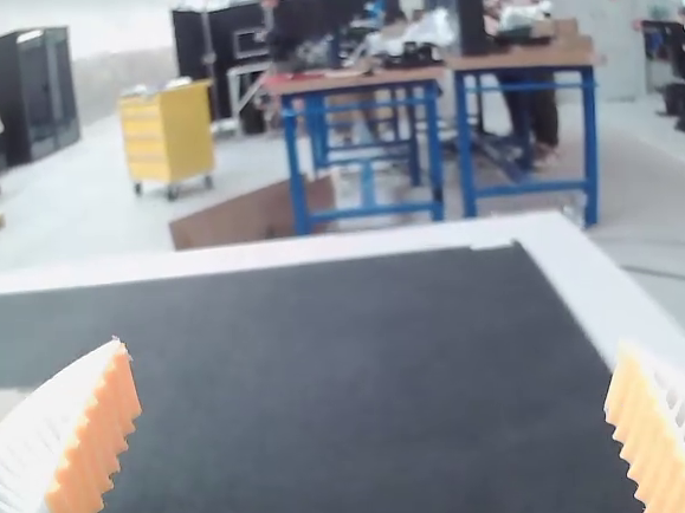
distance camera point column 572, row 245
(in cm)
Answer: 96.8 centimetres
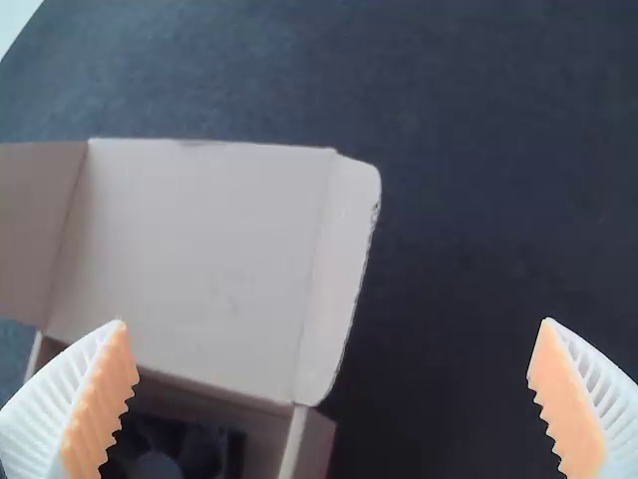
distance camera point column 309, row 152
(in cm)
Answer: 27.6 centimetres
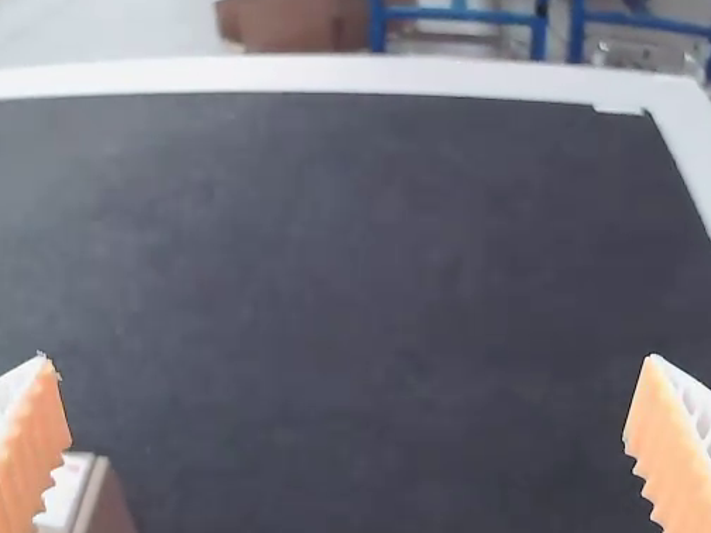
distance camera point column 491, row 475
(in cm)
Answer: 46.2 centimetres
